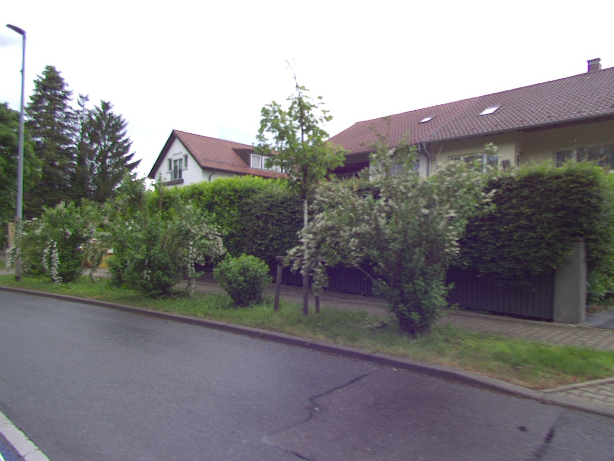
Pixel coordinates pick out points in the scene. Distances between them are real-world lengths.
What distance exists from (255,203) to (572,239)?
829cm

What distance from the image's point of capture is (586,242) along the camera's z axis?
6562 millimetres

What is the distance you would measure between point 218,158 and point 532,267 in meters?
33.9

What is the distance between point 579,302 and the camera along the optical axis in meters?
6.57

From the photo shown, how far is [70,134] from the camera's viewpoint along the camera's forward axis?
41632 millimetres

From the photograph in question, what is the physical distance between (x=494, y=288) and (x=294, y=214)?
537cm

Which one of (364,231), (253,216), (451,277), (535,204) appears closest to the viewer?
(364,231)

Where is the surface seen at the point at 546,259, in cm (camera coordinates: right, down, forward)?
(392, 45, 684)

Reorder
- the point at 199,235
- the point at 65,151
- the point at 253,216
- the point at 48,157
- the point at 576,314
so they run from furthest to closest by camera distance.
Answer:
1. the point at 65,151
2. the point at 48,157
3. the point at 253,216
4. the point at 199,235
5. the point at 576,314

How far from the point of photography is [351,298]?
10225 mm

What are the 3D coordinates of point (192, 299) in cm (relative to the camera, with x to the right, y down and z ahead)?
(-280, 166, 1097)

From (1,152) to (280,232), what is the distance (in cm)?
2191

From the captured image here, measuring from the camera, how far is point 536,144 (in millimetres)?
17539

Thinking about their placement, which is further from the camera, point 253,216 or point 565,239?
point 253,216

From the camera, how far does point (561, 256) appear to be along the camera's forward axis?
6.76m

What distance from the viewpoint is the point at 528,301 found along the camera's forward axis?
285 inches

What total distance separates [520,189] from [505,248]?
103 cm

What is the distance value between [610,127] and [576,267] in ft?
40.0

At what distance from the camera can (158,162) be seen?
41030 mm

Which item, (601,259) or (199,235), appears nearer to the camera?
(601,259)

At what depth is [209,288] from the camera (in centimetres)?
1348

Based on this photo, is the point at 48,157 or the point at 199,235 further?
the point at 48,157

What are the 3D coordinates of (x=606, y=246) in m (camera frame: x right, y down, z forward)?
(4.82, 0.24, 6.66)
